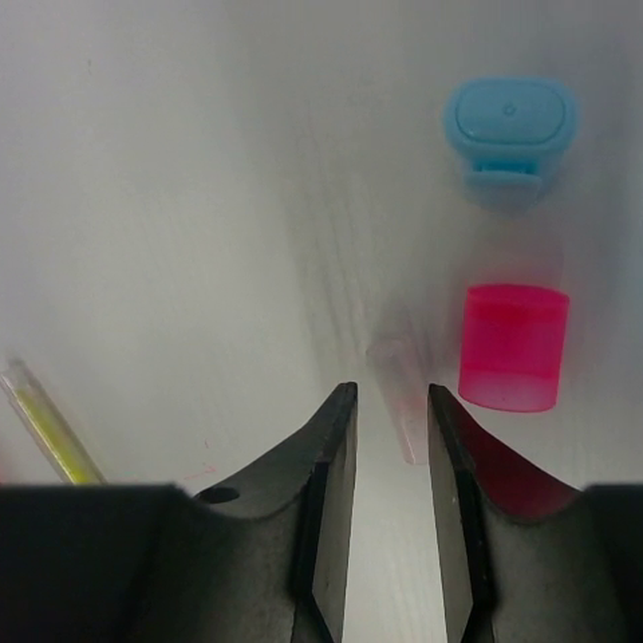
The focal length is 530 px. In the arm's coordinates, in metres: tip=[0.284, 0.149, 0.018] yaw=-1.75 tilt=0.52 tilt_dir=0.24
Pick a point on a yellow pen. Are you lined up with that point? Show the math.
Yellow pen: at (46, 422)
Going straight down, the gripper lands at: (400, 376)
Offset right in the image ~ -0.135 m
Offset up in the image ~ -0.033 m
Image right, in the arm's axes = (cos(yaw), sin(yaw)) = (cos(-1.75), sin(-1.75)) = (-0.178, -0.984)
Image up, in the arm's axes = (-sin(yaw), cos(yaw)) = (0.984, -0.178)
Move = offset right * image right + offset up * image up = -0.135 * (-0.178, -0.984) + (-0.033) * (0.984, -0.178) = (-0.008, 0.139) m
Goal = tip + move = (0.284, 0.149) + (-0.008, 0.139) = (0.276, 0.288) m
Length of the move = sqrt((-0.008)**2 + 0.139**2) = 0.139 m
Lined up (within 0.02 m)? 0.139 >= 0.02, so no
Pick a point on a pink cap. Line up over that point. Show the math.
Pink cap: at (513, 342)
Going straight down, the gripper lands at: (400, 376)
Offset right in the image ~ 0.032 m
Offset up in the image ~ 0.020 m
Image right, in the arm's axes = (cos(yaw), sin(yaw)) = (cos(-1.75), sin(-1.75)) = (-0.178, -0.984)
Image up, in the arm's axes = (-sin(yaw), cos(yaw)) = (0.984, -0.178)
Move = offset right * image right + offset up * image up = 0.032 * (-0.178, -0.984) + 0.020 * (0.984, -0.178) = (0.014, -0.035) m
Goal = tip + move = (0.284, 0.149) + (0.014, -0.035) = (0.298, 0.114) m
Length of the move = sqrt(0.014**2 + (-0.035)**2) = 0.038 m
Lined up already (within 0.02 m)? 0.038 >= 0.02, so no
